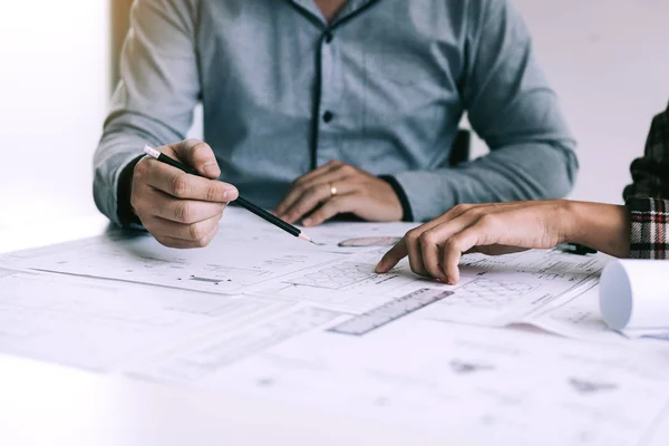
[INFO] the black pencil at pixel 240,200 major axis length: 18.2 cm
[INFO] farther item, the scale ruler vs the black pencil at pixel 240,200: the black pencil
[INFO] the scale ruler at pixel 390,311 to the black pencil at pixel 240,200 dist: 24.9 cm
